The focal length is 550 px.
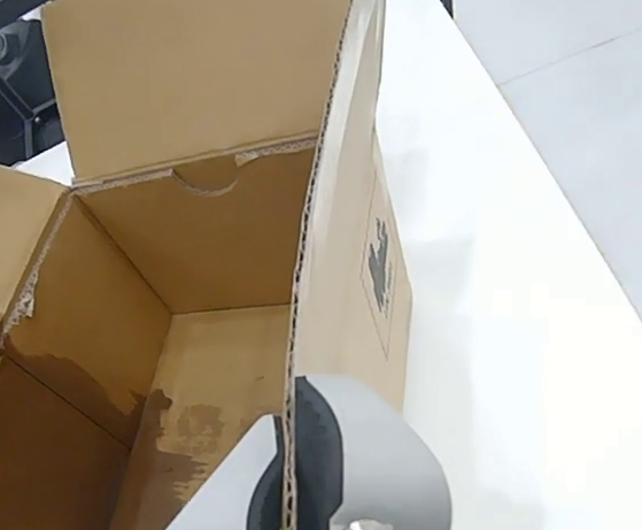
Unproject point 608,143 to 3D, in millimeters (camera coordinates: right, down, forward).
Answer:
(605, -249, 1245)

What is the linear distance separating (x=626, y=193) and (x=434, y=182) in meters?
0.821

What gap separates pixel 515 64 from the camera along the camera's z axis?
142.9cm

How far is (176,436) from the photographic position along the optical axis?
0.440m

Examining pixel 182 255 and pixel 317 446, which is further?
pixel 182 255

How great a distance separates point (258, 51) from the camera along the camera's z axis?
345mm

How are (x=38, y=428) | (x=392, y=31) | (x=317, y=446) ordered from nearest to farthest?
(x=317, y=446)
(x=38, y=428)
(x=392, y=31)

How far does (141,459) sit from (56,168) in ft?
1.344

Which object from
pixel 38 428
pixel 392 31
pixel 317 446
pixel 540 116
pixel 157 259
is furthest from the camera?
pixel 540 116

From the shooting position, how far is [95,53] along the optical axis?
368 mm

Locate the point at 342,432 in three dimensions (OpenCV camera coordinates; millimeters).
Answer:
(3, 31, 96)

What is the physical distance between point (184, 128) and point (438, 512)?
330 mm

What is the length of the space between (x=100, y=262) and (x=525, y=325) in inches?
13.04

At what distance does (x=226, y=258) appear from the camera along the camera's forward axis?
1.446 ft

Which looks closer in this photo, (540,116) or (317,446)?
(317,446)

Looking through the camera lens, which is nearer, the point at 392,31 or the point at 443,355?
the point at 443,355

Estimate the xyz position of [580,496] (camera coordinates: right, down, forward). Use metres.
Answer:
(0.177, 0.158, 0.356)

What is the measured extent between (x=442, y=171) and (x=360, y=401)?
1.500 ft

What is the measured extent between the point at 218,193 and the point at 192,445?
19.9 centimetres

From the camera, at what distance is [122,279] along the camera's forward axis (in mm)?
452

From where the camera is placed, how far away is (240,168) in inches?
14.74

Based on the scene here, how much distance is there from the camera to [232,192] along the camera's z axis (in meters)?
0.388

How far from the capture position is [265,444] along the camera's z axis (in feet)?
0.354
